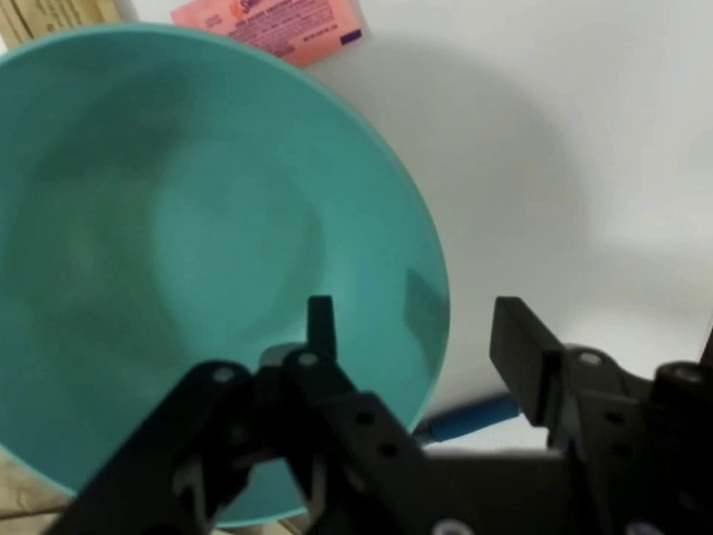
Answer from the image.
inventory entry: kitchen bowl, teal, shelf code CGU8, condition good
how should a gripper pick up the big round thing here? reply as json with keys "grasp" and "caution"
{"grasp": "pinch the rim with one finger inside and one outside", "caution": "lift slowly and keep it level so it doesn't tip or slip"}
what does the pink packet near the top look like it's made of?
paper
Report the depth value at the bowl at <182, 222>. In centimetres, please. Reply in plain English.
Around 21 centimetres.
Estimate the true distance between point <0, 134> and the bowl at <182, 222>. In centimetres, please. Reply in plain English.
Close to 7 centimetres.
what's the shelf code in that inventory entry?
CGU8
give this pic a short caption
robot gripper over a teal bowl
